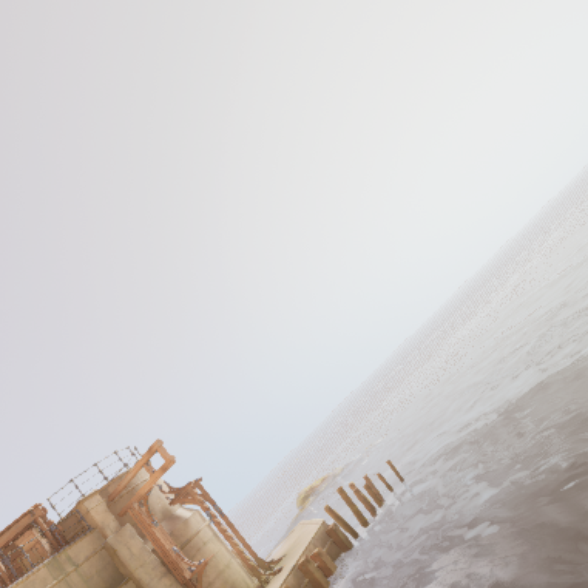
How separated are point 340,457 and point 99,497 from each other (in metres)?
54.8

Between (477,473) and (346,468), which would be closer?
(477,473)

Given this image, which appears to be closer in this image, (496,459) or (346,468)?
(496,459)

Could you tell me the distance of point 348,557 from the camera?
2081cm

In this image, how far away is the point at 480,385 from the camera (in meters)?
32.4

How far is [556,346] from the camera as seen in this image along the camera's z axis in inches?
981

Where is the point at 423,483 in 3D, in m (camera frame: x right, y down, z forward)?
(6.34, 9.16, 24.08)

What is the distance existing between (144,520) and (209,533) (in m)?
3.30

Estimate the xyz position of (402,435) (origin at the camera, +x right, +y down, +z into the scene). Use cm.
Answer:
(913, 1181, 4145)

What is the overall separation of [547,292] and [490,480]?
29359 millimetres

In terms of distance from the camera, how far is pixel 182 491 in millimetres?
21097

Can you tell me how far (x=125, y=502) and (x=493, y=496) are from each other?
536 inches

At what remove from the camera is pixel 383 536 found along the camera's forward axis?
22391mm

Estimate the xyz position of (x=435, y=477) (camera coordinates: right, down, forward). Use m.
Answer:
(6.70, 8.56, 23.23)

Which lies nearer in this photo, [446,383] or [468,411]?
[468,411]

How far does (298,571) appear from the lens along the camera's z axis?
18788 mm

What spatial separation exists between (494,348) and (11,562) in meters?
34.7

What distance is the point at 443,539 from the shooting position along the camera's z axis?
16.6m

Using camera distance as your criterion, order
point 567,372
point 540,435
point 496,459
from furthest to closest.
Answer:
point 567,372 → point 496,459 → point 540,435

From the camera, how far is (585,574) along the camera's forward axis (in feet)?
31.1

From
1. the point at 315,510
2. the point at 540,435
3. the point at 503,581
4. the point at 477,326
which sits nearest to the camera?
the point at 503,581

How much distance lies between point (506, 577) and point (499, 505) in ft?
12.4

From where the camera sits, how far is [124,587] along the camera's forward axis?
17.4m
